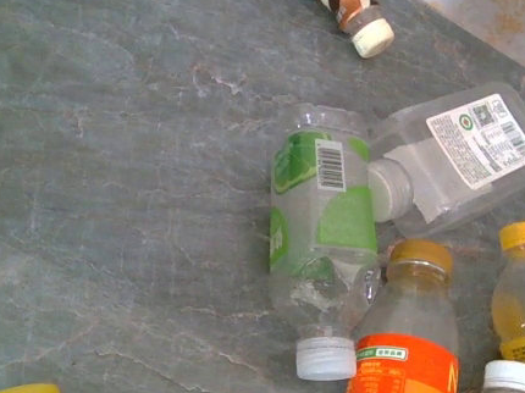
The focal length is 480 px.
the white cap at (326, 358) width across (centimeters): 3
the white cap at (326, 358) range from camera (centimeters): 25
